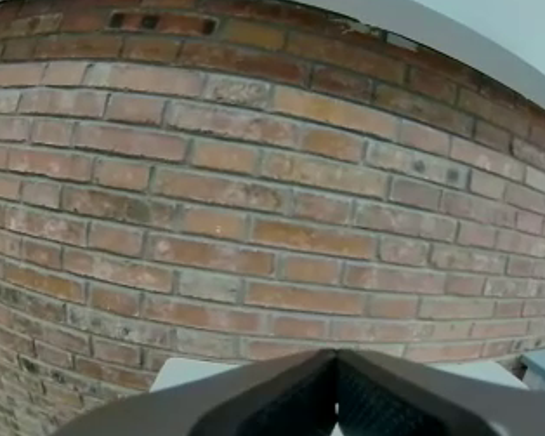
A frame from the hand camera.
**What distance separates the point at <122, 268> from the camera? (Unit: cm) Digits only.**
47

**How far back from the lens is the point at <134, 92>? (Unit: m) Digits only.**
0.44

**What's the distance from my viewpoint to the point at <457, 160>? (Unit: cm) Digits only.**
44

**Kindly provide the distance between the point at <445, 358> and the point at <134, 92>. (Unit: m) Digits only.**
0.86

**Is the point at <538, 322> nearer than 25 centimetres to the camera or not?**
No

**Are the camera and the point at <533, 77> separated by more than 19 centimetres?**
Yes

